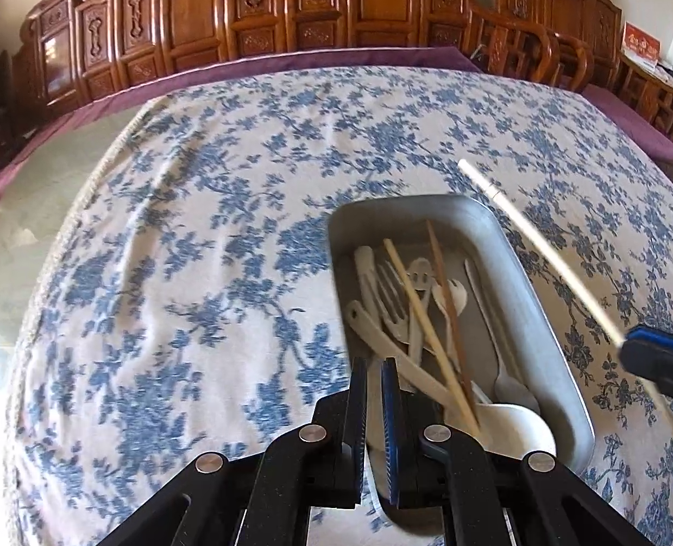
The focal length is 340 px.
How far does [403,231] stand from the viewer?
10.19 inches

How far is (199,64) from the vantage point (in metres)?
1.031

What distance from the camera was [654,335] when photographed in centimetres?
9.4

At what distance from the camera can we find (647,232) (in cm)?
28.8

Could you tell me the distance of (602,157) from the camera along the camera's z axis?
0.390m

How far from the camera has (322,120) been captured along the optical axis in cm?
42.0

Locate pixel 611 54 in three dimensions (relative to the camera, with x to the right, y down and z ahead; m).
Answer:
(1.258, -1.083, 0.912)

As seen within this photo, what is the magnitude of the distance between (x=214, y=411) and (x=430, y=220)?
0.212m

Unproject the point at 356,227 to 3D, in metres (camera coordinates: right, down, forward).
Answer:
(0.015, -0.034, 0.249)

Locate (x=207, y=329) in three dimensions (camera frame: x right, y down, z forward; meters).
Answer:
(-0.099, 0.041, 0.237)

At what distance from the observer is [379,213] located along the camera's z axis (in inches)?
9.63

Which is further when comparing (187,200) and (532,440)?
(187,200)

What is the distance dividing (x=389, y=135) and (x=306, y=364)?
0.305 metres

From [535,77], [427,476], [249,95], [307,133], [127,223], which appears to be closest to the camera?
[427,476]

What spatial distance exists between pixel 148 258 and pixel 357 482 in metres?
0.292

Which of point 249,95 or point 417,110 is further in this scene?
point 249,95

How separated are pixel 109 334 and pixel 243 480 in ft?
0.781

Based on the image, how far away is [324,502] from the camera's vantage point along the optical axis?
6.6cm

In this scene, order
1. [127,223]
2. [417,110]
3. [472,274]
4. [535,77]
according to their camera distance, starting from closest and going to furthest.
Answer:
[472,274]
[127,223]
[417,110]
[535,77]

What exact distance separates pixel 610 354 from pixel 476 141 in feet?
1.015

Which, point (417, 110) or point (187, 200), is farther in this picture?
point (417, 110)

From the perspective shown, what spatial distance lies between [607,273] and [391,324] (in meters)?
0.237

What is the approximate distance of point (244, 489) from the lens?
68 mm
